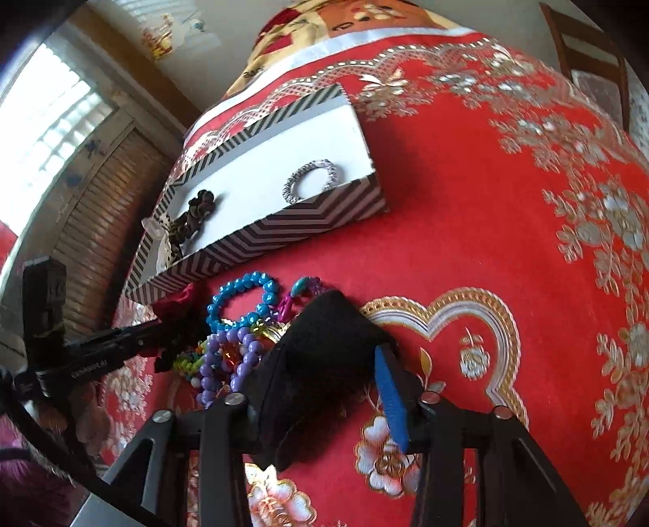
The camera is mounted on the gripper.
> How far from the camera would you say the purple beads at (248, 358) is? Answer in a sentence.
The purple beads at (248, 358) appears at a camera distance of 5.2 inches.
> How far from the camera would you say the black pouch at (321, 345) is? Answer in a sentence.
The black pouch at (321, 345) appears at a camera distance of 4.6 inches.
> How far from the camera would you say the spot at pixel (267, 219) is? Answer in a sentence.
The spot at pixel (267, 219) appears at a camera distance of 6.4 inches.
> How far from the camera would you say the spot at pixel (261, 165) is? Answer in a sentence.
The spot at pixel (261, 165) appears at a camera distance of 11.1 inches.
> How far from the camera would you say the spot at pixel (302, 347) is? Answer in a sentence.
The spot at pixel (302, 347) appears at a camera distance of 4.6 inches.
> How far from the camera would you say the spot at pixel (398, 385) is? Answer in a sentence.
The spot at pixel (398, 385) appears at a camera distance of 3.3 inches.
> the depth at the spot at pixel (301, 426)? Answer in a sentence.
The range from the camera to the spot at pixel (301, 426) is 5.1 inches.
> how far away is the spot at pixel (127, 374) from the camera in this shot
Answer in a sentence.
In this image, the depth of the spot at pixel (127, 374) is roughly 10.0 inches.
